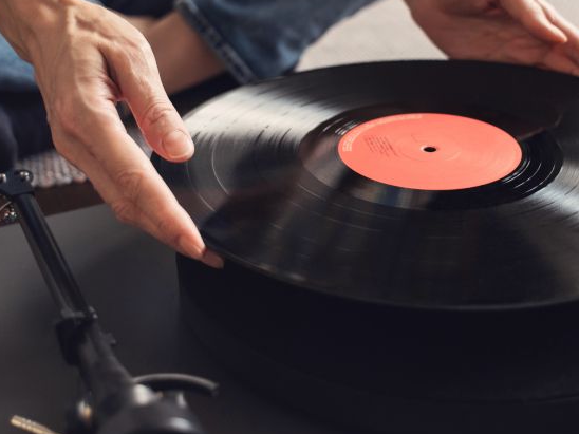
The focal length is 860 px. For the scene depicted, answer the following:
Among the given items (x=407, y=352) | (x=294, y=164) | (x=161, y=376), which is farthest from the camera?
(x=294, y=164)

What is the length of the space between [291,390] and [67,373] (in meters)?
0.15

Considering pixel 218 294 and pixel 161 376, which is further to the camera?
pixel 218 294

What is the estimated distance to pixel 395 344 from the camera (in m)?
0.52

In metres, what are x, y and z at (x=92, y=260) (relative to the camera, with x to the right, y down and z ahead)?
(-0.15, 0.03, 0.68)

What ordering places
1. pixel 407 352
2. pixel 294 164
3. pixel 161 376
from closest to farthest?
pixel 161 376
pixel 407 352
pixel 294 164

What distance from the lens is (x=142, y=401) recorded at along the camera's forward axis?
0.40 metres

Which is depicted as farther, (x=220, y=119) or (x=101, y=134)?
(x=220, y=119)

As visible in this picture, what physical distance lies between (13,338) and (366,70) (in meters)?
0.41

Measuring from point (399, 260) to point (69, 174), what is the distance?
2.39ft

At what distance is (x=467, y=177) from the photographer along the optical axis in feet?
2.10

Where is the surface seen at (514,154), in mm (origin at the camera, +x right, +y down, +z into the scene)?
(177, -49, 674)

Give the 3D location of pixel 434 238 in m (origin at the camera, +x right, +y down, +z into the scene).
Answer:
(0.09, 0.01, 0.55)

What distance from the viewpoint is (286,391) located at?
52cm

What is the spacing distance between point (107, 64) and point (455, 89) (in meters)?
0.33

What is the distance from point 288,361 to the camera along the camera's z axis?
1.68 ft

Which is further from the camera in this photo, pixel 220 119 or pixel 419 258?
pixel 220 119

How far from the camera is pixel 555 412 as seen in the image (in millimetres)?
483

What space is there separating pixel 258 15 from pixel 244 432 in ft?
2.79

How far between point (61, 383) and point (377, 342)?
0.66 ft

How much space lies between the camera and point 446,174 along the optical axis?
645 millimetres

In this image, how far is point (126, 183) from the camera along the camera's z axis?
1.88 ft

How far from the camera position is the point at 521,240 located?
1.79ft
